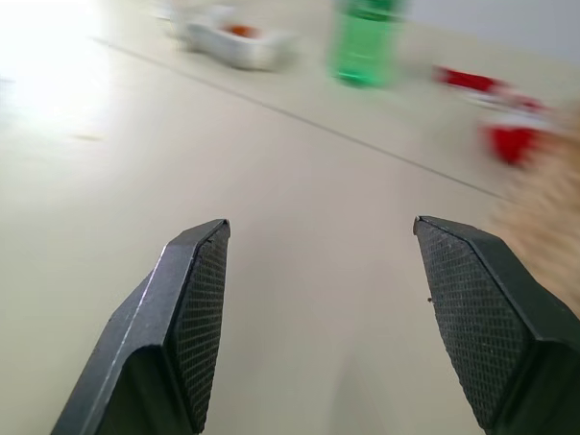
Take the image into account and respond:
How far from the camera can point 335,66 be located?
389 mm

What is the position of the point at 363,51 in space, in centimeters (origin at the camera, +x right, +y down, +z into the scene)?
(7.1, -16.1, 36.5)

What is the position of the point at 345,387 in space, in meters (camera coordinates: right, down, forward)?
(0.021, 0.064, 0.144)

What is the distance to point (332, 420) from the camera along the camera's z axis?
0.447 ft

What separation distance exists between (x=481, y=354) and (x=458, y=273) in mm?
16

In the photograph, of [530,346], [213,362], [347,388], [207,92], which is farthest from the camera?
[207,92]

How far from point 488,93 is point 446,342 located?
38.9 centimetres

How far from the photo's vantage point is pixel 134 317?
0.062m

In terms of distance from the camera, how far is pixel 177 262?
7.1 cm

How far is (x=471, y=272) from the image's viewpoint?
0.073m

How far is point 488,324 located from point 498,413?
0.015 metres

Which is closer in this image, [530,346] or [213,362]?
[530,346]

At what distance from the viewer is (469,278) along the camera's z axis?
0.074 metres

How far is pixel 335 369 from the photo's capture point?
0.148 meters

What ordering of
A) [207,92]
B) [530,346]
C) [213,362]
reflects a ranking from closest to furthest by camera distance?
[530,346] → [213,362] → [207,92]

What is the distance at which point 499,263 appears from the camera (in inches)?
2.74

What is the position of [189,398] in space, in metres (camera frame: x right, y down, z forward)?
(-0.017, 0.031, 0.065)

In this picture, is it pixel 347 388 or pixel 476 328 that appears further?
pixel 347 388

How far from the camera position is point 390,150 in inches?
12.44

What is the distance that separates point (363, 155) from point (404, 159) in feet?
0.110

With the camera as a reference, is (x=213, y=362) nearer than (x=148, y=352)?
No
